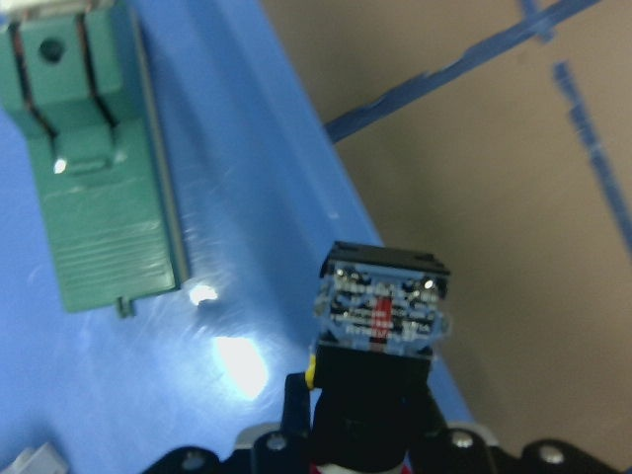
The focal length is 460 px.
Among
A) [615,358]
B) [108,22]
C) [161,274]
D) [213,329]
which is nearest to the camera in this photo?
[108,22]

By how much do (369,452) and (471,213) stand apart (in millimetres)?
138

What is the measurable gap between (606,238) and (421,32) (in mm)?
144

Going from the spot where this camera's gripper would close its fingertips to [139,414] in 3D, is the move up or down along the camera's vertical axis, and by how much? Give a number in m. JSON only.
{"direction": "down", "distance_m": 0.023}

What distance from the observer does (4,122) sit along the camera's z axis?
0.196 metres

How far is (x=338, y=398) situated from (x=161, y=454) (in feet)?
0.411

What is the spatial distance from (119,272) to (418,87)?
0.521 feet

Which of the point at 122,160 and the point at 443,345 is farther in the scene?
the point at 443,345

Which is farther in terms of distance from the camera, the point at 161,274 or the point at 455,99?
the point at 455,99

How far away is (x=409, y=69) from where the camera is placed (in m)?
0.221

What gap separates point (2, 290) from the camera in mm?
198

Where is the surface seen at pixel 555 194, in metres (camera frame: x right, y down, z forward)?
(0.121, -0.023, 0.235)

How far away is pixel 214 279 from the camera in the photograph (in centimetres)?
21.1

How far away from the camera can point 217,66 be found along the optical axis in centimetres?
20.3

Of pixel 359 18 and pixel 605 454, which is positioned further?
pixel 605 454

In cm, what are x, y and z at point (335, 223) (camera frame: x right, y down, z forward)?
(0.7, -0.6, 19.2)

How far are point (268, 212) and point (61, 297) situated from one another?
0.297 feet

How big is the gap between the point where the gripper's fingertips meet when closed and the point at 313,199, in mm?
84

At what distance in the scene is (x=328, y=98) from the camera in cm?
21.6

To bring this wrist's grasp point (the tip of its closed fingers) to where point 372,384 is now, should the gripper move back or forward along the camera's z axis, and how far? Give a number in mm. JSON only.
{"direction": "back", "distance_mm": 29}

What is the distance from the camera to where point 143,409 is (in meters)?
0.210

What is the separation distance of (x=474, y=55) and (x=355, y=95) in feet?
0.208

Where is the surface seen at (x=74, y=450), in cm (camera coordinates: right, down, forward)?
(-11.1, 9.6, 20.7)

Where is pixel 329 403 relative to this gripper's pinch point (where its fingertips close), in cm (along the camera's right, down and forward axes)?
(-0.9, -1.0, -2.9)

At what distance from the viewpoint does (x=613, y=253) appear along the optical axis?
241 mm

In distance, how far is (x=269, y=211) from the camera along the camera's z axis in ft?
0.694

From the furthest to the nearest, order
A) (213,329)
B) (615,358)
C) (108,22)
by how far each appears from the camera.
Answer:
(615,358)
(213,329)
(108,22)
